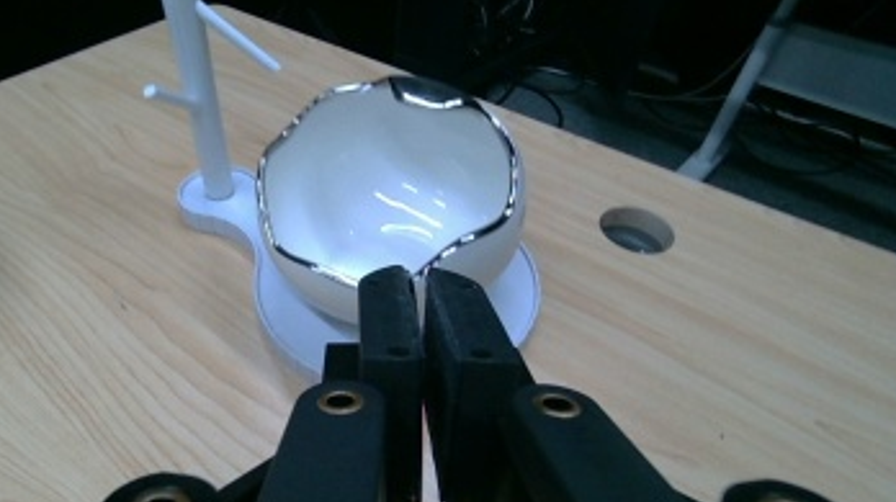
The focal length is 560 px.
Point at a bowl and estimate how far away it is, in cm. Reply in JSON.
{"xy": [392, 166], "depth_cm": 33.2}
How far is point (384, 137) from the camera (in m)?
0.322
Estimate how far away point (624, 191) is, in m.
0.414
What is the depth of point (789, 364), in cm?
30.8
